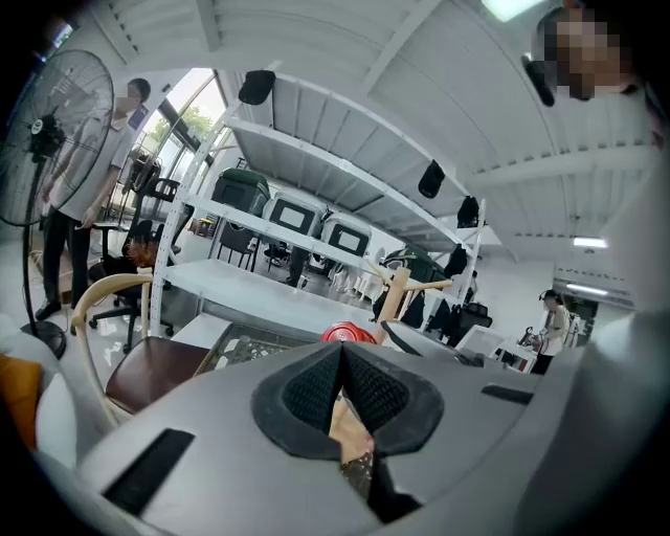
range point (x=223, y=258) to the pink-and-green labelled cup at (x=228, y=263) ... Pink-and-green labelled cup not found.
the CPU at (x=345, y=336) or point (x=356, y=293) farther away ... No CPU visible.
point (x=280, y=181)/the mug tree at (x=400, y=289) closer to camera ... The mug tree at (x=400, y=289).
